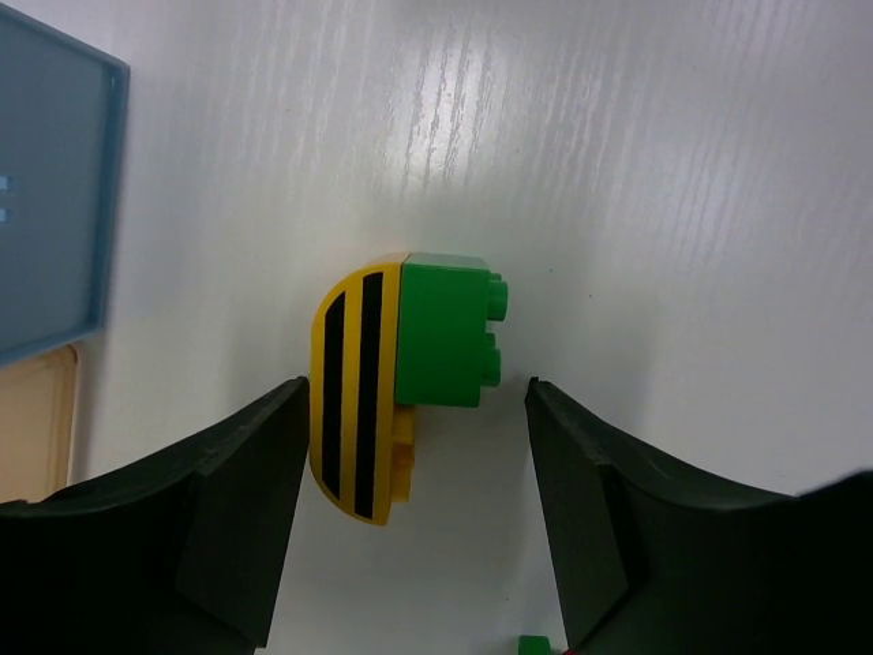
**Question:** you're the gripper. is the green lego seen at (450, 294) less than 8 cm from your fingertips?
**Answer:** yes

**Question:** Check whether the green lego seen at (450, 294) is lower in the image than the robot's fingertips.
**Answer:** no

